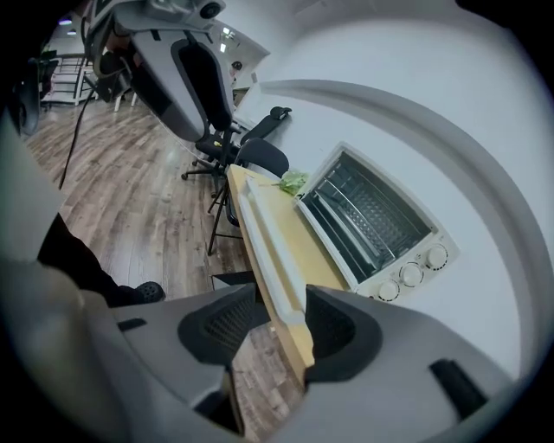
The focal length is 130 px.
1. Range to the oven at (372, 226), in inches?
18.9 in
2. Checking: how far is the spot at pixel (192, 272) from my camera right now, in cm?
72.6 cm
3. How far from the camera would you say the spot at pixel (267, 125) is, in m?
1.155 m
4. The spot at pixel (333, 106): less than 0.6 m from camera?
nope
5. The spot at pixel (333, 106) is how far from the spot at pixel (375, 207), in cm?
93.9 cm
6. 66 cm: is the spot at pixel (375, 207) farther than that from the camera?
nope
